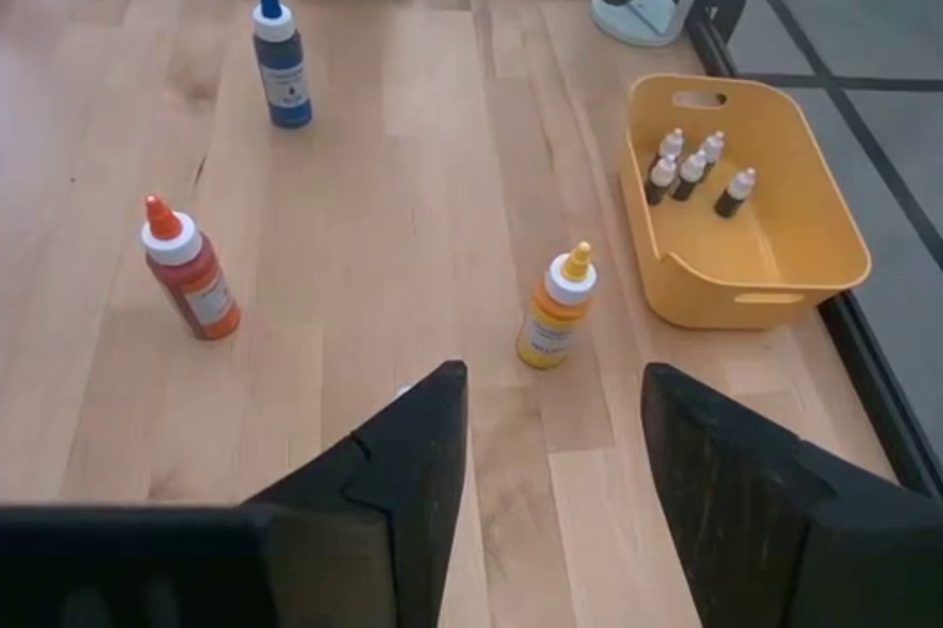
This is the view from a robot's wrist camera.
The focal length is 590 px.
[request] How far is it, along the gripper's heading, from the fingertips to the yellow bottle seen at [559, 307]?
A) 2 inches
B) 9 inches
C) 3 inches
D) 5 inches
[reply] B) 9 inches
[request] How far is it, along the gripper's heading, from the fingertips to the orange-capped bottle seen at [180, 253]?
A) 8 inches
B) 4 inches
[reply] A) 8 inches
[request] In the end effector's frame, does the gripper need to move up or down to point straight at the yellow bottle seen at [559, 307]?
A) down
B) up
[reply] A) down
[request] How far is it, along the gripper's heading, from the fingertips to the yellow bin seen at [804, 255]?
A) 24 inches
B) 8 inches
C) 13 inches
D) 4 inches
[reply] C) 13 inches
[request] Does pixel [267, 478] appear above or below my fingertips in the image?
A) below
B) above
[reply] A) below
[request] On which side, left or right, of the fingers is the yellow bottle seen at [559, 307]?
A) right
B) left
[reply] A) right
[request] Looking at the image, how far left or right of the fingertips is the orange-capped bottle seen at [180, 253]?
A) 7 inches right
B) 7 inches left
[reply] B) 7 inches left
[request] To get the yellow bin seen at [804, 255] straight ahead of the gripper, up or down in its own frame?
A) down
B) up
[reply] A) down
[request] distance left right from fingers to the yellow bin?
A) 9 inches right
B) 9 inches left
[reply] A) 9 inches right
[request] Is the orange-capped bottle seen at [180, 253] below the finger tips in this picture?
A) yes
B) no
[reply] B) no
